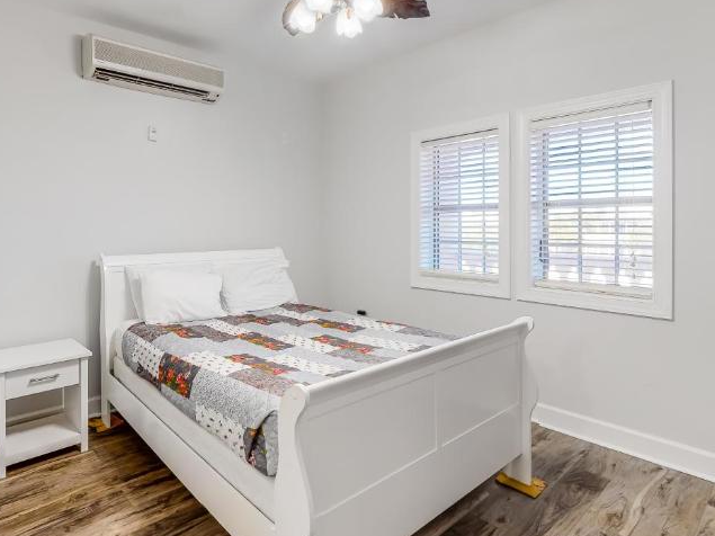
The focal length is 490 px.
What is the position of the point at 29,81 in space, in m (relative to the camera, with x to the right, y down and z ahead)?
(-1.93, -1.12, 2.99)

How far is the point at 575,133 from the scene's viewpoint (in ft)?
8.75

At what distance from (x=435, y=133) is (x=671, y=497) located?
2.52 metres

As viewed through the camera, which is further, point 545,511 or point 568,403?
point 568,403

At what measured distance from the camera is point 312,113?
4.33 meters

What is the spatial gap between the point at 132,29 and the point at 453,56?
7.14ft

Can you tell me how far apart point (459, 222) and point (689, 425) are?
5.84ft

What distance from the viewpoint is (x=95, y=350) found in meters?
3.38

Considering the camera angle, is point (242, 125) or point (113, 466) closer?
point (113, 466)

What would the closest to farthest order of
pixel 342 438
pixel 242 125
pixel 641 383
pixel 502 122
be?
pixel 342 438
pixel 641 383
pixel 502 122
pixel 242 125

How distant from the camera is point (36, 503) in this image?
2398 mm

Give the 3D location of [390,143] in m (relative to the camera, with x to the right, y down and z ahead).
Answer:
(0.27, -1.00, 3.79)

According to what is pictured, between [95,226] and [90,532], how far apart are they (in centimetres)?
185

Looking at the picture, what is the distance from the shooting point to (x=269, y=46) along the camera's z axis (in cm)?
352

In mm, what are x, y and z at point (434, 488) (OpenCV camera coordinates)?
(294, 805, 1865)

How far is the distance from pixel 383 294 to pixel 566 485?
201cm

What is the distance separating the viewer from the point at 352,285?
426cm

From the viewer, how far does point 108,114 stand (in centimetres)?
327

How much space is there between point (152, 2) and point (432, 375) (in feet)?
8.81

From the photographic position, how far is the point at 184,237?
3.65m

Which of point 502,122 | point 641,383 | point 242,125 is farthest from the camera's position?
point 242,125

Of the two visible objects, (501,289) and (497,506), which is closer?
(497,506)

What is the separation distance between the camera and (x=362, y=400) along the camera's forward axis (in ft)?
5.23
